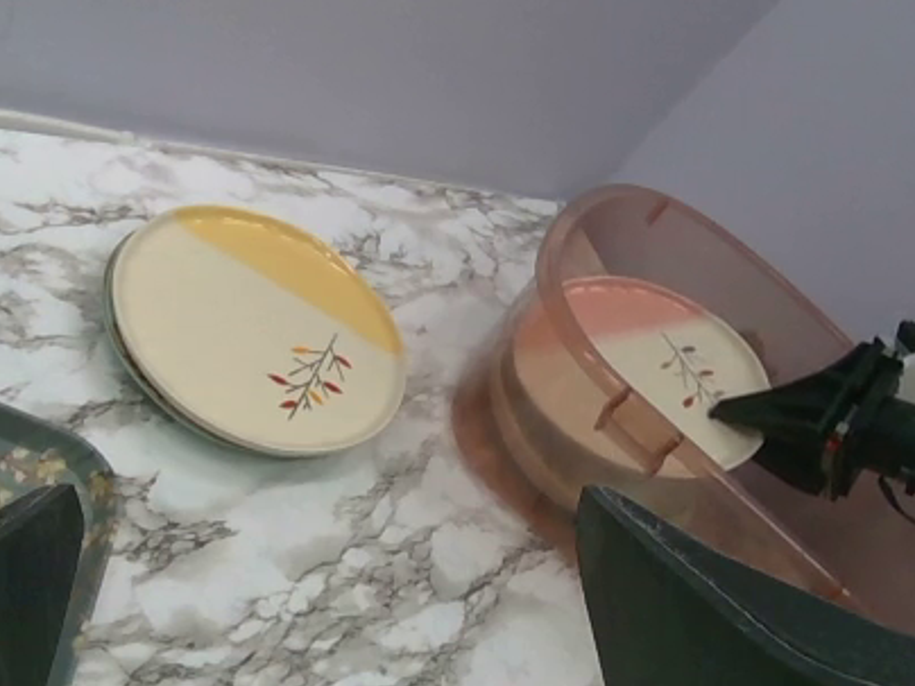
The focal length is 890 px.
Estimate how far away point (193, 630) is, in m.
0.48
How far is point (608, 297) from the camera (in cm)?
73.7
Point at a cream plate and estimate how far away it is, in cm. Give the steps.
Position in the image: (259, 336)
Edges: (116, 262), (398, 402)
Size in the image = √((398 − 116)² + (402 − 262)²) = 315 px
True size ≈ 20.6 cm
Distance = focal length × true size ÷ size in the image = 890 × 20.6 ÷ 315 = 58.2 cm
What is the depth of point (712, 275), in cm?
78.9
